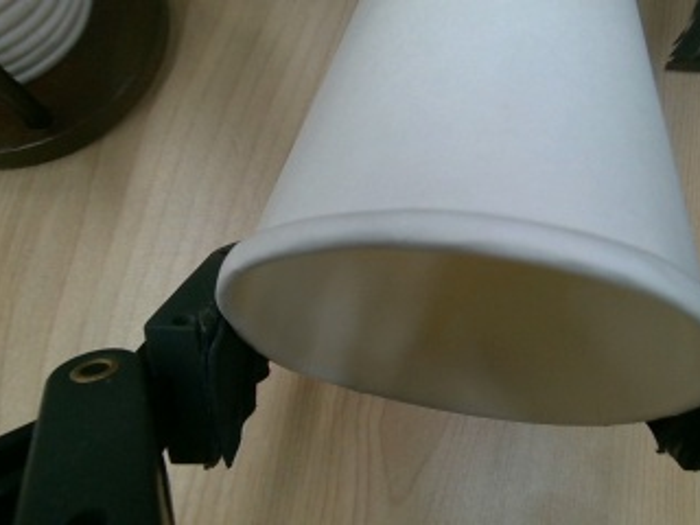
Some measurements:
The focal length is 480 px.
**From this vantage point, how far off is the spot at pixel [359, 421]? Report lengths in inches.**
6.0 in

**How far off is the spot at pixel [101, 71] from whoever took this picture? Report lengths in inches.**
6.2 in

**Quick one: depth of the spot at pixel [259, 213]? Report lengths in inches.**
6.4 in

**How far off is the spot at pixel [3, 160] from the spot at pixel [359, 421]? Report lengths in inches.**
5.5 in

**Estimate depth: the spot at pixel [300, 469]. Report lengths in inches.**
5.8 in

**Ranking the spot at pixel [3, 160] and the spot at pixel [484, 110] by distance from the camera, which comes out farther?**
the spot at pixel [3, 160]

